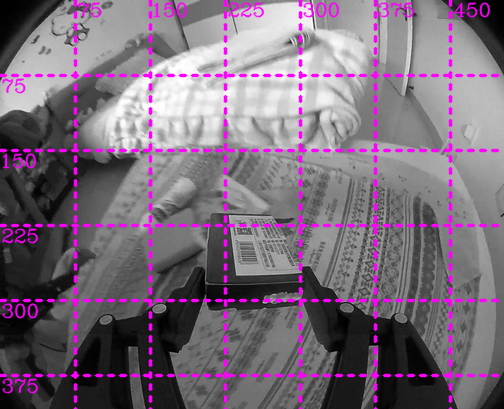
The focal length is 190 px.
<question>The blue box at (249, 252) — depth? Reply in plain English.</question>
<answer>The depth is 11.7 centimetres.</answer>
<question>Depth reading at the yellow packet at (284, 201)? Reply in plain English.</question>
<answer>I'd say 25.1 centimetres.</answer>
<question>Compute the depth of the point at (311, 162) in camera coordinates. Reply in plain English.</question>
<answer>Looks like 29.8 centimetres.</answer>
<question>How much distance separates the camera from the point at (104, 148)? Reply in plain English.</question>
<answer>72.0 centimetres from the camera.</answer>
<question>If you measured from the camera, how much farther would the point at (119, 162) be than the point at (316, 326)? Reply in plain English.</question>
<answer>Roughly 98.0 centimetres.</answer>
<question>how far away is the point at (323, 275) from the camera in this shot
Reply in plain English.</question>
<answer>Approximately 20.5 centimetres.</answer>
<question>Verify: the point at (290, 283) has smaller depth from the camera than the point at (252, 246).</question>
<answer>Yes.</answer>
